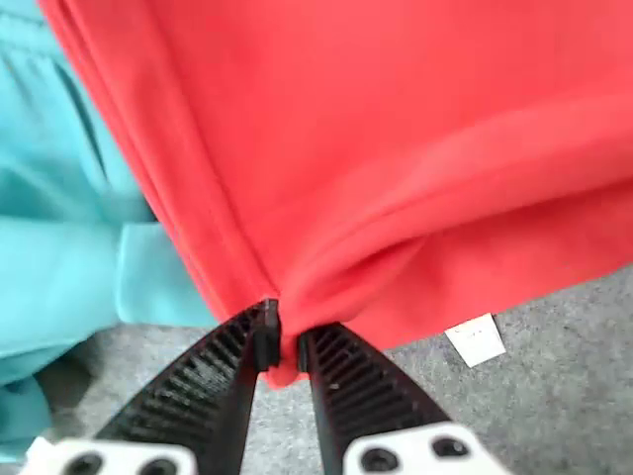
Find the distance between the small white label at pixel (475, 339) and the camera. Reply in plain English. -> Seen from the camera, the small white label at pixel (475, 339) lies at a depth of 16.3 cm.
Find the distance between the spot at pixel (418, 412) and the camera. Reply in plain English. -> Seen from the camera, the spot at pixel (418, 412) lies at a depth of 8.3 cm.
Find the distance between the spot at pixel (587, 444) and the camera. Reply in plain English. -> Seen from the camera, the spot at pixel (587, 444) lies at a depth of 16.6 cm.
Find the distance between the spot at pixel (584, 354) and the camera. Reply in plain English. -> Seen from the camera, the spot at pixel (584, 354) lies at a depth of 16.0 cm.
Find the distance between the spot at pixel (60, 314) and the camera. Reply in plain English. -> Seen from the camera, the spot at pixel (60, 314) lies at a depth of 13.7 cm.
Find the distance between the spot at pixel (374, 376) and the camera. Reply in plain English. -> Seen from the camera, the spot at pixel (374, 376) lies at a depth of 9.3 cm.
